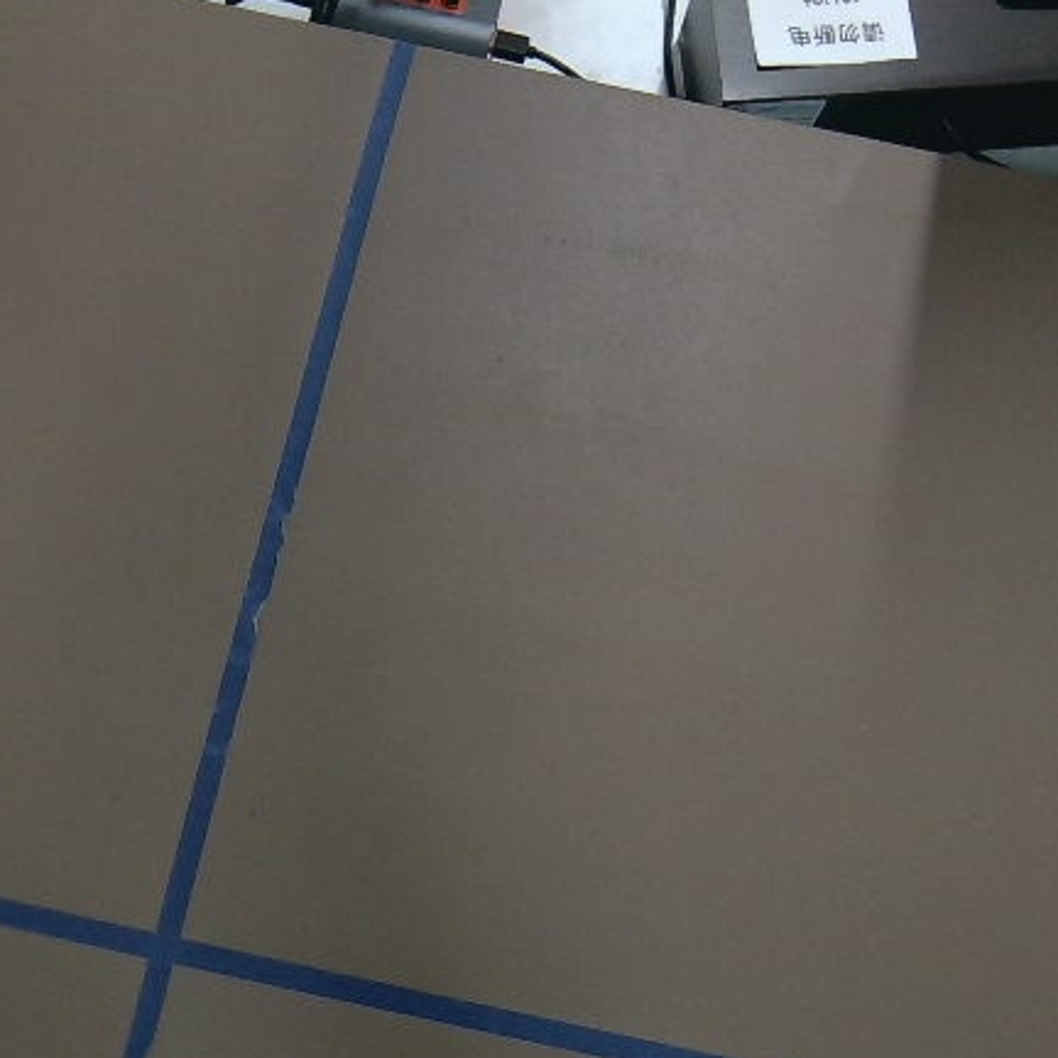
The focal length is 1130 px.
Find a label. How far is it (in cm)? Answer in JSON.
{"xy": [833, 15], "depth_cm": 55.6}
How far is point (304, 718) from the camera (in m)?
0.46
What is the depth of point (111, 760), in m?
0.46
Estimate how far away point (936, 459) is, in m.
0.48
